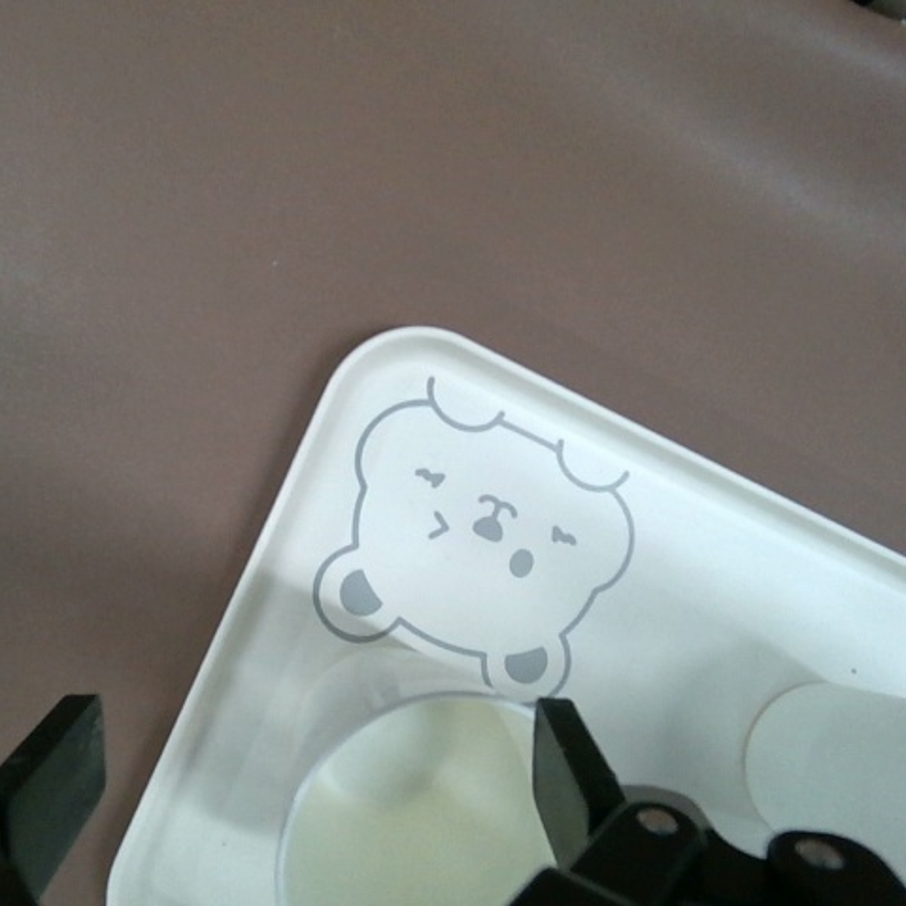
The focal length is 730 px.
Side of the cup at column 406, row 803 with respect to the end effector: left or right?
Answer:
right
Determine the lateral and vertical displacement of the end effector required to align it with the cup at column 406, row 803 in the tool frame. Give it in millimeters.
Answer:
right by 24 millimeters and down by 52 millimeters
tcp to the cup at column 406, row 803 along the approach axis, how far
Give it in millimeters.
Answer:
around 63 millimeters
